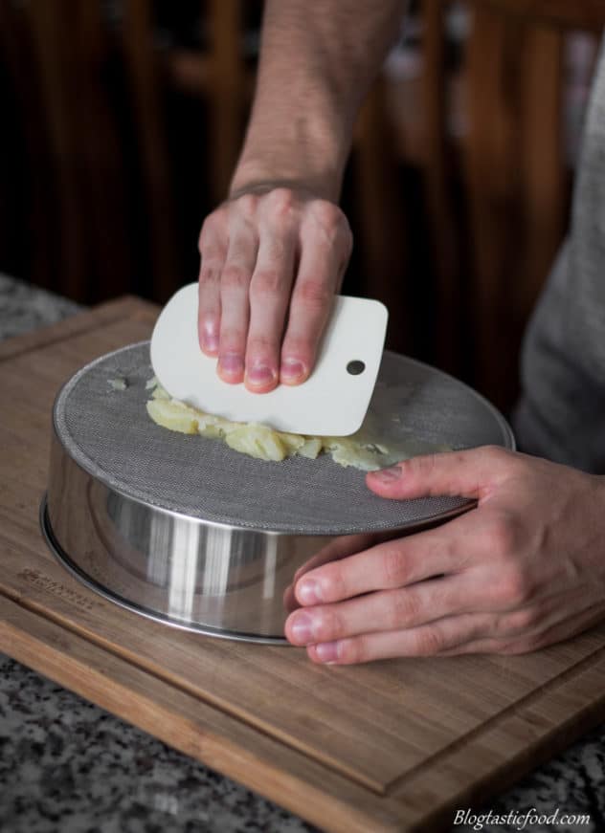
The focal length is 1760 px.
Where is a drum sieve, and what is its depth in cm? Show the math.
Pixel: (228, 495)
Edges: (44, 522), (511, 446)
Span in pixels = √((511 − 44)² + (522 − 446)²) = 473 px
Physical span ≈ 23.5 cm
Distance from the camera = focal length × physical span ÷ span in pixels = 1760 × 23.5 ÷ 473 = 87.4 cm
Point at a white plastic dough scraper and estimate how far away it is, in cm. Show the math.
Pixel: (281, 404)
Edges: (151, 363), (375, 375)
Span in pixels = √((375 − 151)² + (375 − 363)²) = 224 px
Physical span ≈ 11.8 cm
Distance from the camera = focal length × physical span ÷ span in pixels = 1760 × 11.8 ÷ 224 = 92.7 cm
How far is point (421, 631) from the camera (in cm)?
83.7
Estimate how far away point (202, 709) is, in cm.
80.9
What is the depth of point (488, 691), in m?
0.83
